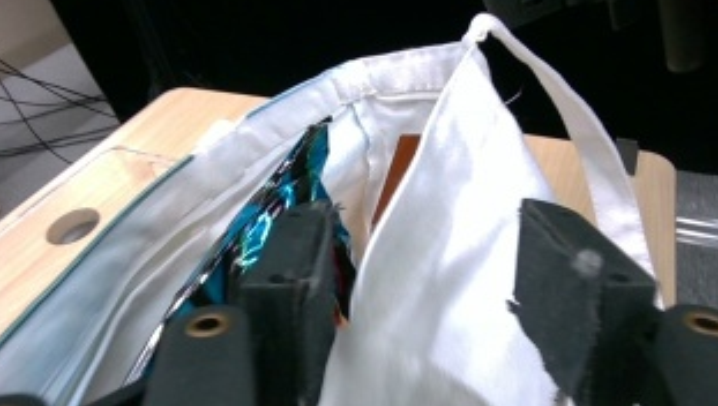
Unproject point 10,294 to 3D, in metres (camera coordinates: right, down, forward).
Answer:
(-0.293, 0.077, 0.435)

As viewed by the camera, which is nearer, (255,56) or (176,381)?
(176,381)

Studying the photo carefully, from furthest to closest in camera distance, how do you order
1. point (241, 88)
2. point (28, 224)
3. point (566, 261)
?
point (241, 88), point (28, 224), point (566, 261)

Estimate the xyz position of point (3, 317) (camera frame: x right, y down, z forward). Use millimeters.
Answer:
(-286, 92, 417)

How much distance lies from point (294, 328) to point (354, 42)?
120.3 cm

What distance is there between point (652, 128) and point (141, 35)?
1.281 meters

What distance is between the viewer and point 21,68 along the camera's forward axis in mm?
1592

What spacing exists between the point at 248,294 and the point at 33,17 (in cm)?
191.0

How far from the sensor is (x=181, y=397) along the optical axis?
0.184 feet

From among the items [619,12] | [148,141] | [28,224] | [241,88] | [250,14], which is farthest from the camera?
[241,88]

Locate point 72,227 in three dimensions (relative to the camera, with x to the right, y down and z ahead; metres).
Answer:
(-0.273, 0.023, 0.491)

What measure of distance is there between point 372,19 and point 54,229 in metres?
0.851

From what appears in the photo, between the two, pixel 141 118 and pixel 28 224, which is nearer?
pixel 28 224

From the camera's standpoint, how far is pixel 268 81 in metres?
1.423

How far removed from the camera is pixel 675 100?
2.970ft

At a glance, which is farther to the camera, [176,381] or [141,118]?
[141,118]

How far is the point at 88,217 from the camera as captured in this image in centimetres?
49.8

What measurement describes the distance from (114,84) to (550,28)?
3.947 ft

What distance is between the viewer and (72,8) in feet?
4.268

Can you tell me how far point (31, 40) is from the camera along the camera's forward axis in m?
1.606

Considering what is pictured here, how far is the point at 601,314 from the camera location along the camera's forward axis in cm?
7.1

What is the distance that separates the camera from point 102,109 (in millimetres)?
2021

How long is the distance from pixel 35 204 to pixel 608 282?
0.584 meters
